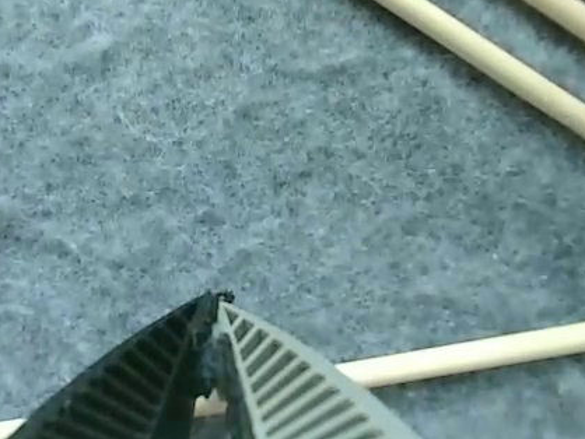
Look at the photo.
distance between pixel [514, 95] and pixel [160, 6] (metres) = 0.078
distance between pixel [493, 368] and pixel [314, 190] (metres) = 0.050
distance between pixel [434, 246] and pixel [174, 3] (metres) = 0.077
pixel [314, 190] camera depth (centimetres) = 13.4
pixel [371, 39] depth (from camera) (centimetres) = 13.7
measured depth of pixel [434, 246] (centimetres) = 13.3
